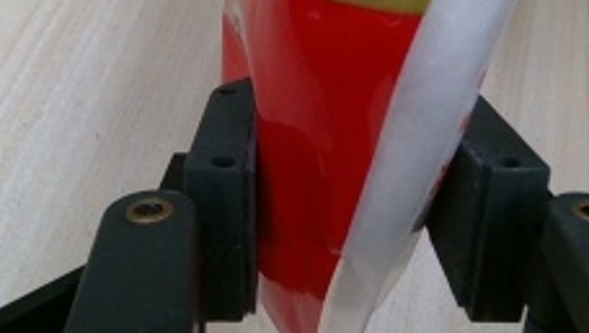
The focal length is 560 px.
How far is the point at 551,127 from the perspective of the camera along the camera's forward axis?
0.718 ft

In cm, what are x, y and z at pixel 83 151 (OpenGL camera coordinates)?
(-6.9, 0.5, -18.6)

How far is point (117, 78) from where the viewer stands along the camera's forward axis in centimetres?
19.8

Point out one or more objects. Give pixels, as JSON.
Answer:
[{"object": "clear pouch", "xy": [365, 50]}]

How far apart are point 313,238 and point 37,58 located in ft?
0.49

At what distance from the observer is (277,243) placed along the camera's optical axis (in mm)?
94

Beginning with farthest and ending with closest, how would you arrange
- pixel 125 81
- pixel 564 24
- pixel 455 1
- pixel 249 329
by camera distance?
pixel 564 24, pixel 125 81, pixel 249 329, pixel 455 1

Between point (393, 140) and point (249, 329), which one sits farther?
point (249, 329)

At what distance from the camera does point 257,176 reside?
0.303 feet

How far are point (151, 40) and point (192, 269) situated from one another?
0.513ft

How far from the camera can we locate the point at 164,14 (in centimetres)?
21.1

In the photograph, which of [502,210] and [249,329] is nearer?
[502,210]

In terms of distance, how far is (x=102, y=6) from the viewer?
0.21 meters

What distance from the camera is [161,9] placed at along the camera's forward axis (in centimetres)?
21.1

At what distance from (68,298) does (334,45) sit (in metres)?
0.05

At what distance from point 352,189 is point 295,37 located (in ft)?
0.08

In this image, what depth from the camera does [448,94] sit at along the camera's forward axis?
75 mm

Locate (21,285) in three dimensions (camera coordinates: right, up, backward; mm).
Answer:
(-80, -35, -168)
